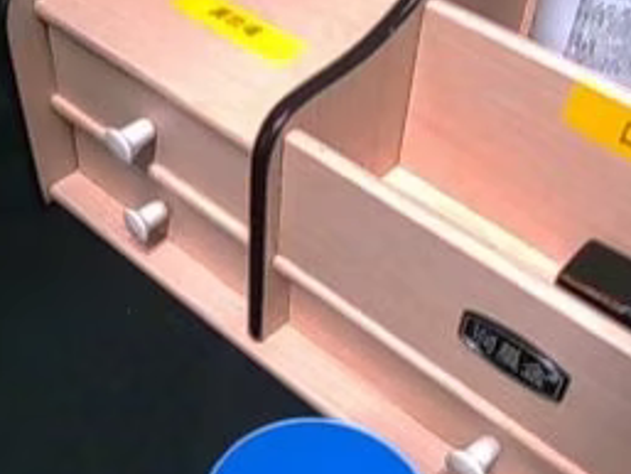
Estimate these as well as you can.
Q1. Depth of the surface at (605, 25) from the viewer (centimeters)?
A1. 25.8 cm.

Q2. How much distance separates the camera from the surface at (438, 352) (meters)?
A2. 0.260 m.

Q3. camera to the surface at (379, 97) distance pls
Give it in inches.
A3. 11.3 in.

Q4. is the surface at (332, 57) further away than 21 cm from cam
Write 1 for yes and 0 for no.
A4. 1

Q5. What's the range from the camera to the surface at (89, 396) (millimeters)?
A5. 303 mm.

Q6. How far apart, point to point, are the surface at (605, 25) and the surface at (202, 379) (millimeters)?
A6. 156 mm.

